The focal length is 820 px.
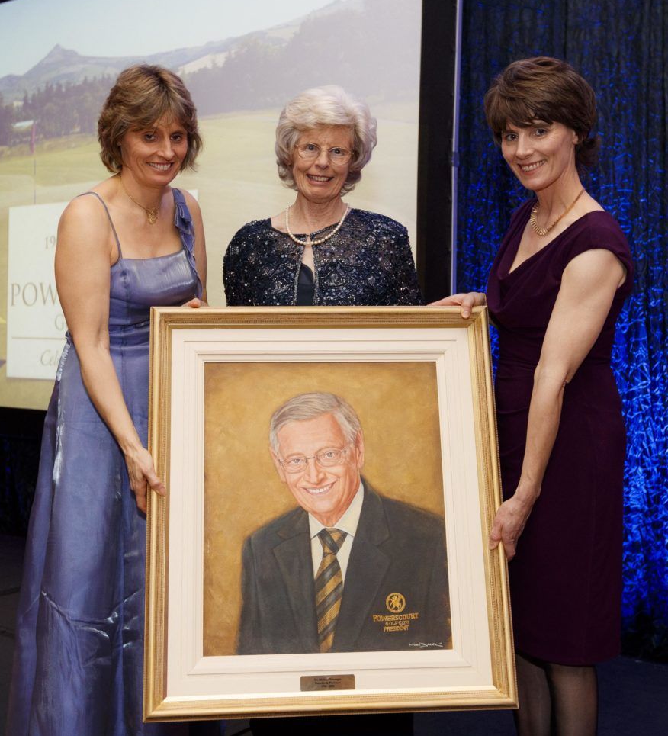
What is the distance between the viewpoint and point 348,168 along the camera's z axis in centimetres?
197

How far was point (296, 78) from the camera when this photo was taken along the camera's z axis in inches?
141

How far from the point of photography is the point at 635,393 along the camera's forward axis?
3.20m

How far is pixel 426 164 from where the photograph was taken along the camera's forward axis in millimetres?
3087

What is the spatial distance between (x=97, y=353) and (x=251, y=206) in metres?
2.02

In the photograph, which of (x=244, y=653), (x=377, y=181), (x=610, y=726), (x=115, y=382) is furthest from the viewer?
(x=377, y=181)

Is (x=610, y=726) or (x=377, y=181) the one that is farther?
(x=377, y=181)

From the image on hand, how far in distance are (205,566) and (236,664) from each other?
0.18 m

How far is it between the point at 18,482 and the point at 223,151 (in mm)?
2762

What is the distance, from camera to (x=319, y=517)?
1.54 metres

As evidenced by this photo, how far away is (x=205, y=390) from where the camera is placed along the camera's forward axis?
1.57 m

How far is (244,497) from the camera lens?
153 cm

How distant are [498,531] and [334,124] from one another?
99 cm

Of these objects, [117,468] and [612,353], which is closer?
[117,468]

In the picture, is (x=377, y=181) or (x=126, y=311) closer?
(x=126, y=311)

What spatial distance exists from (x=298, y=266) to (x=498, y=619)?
91cm

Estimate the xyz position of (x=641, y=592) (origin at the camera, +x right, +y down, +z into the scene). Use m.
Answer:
(1.22, 0.89, 3.28)

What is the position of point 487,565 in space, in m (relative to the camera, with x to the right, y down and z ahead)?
(0.28, 0.36, 1.52)

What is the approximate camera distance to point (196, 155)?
6.31ft

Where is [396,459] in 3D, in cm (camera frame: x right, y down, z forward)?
(12, 17, 157)

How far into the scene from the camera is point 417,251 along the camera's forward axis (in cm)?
316

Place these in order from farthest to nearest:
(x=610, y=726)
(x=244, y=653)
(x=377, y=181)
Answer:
(x=377, y=181), (x=610, y=726), (x=244, y=653)

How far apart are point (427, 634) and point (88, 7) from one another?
397 centimetres
